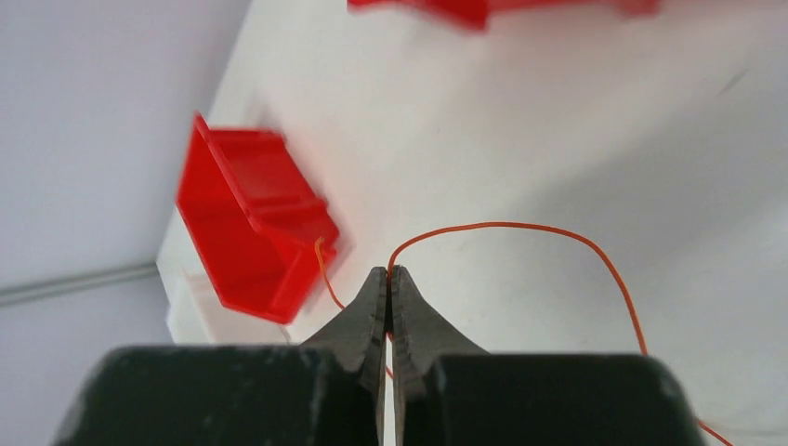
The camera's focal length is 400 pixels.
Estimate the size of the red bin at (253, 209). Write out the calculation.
Physical span ≈ 17.6 cm
Opposite edges: (237, 309), (277, 133)
Span in pixels = √((277 − 237)² + (309 − 133)²) = 180 px
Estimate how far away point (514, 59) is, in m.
0.235
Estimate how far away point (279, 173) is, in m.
0.378
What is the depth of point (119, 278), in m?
0.773
